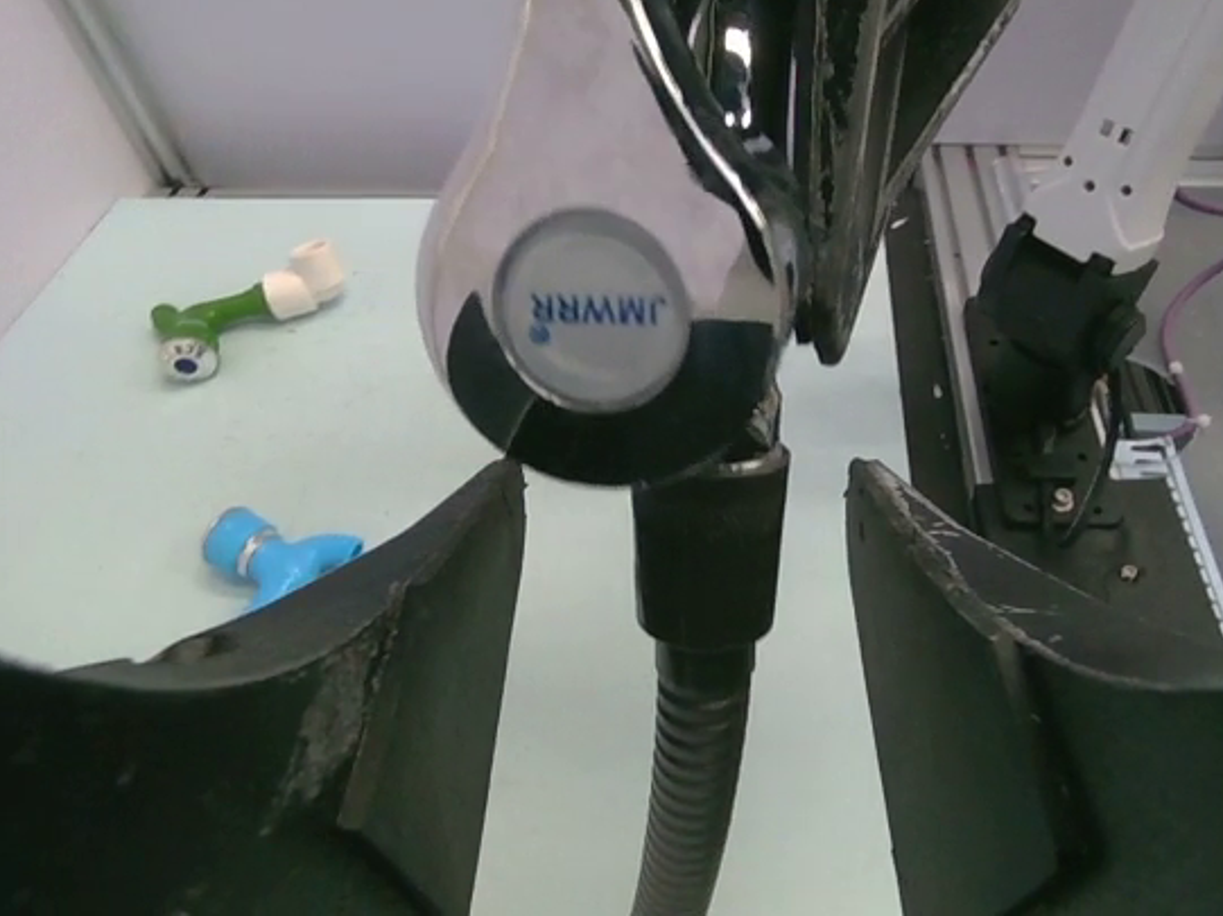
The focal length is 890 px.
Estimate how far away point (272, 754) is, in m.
0.06
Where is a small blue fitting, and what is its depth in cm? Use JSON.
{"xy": [247, 548], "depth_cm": 51.9}
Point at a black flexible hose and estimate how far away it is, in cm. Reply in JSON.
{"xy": [699, 688], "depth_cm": 12.6}
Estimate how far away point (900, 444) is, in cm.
58.2
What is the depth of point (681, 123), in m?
0.07
